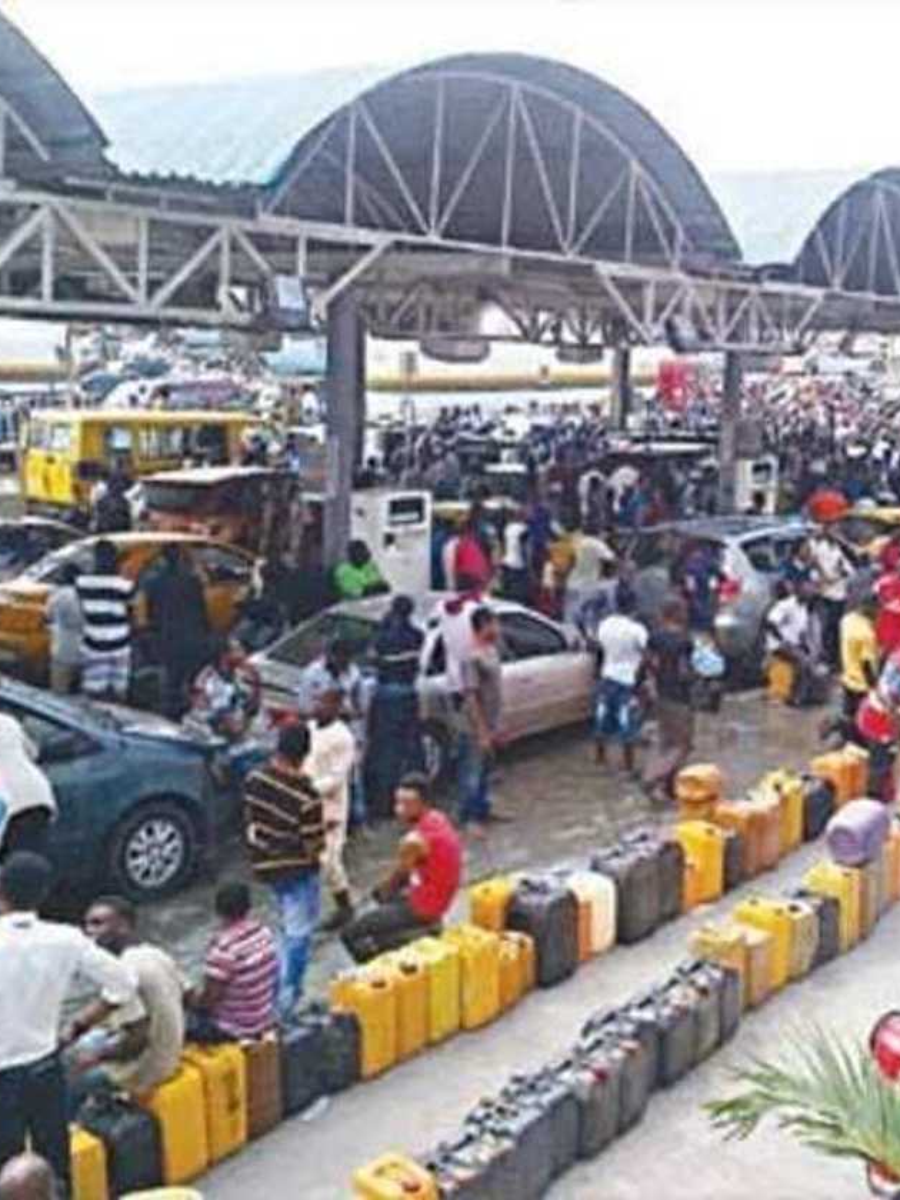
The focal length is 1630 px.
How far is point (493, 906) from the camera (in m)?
8.445
